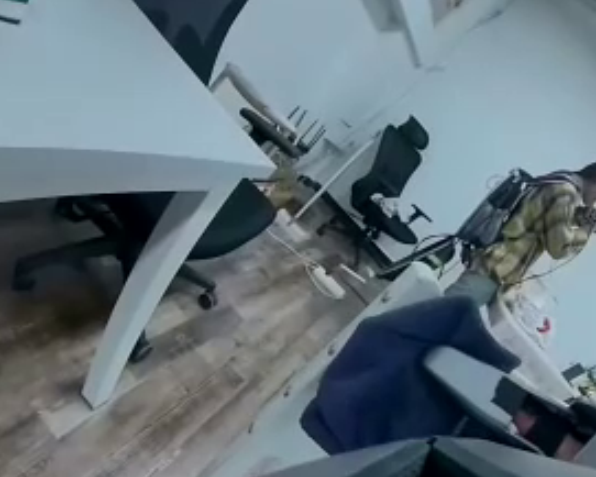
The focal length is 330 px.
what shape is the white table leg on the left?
It's a long, slightly curved bar that slants down to the floor.
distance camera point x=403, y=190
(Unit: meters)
2.70
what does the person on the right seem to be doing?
They're leaning forward with their hands up near their face, but the exact task isn't clear.
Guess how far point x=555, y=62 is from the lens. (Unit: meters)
2.06
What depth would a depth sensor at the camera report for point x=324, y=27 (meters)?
1.77
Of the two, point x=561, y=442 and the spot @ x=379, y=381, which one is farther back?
spot @ x=379, y=381
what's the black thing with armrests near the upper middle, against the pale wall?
an office chair with a headrest
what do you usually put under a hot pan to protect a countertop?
a trivet or heat mat
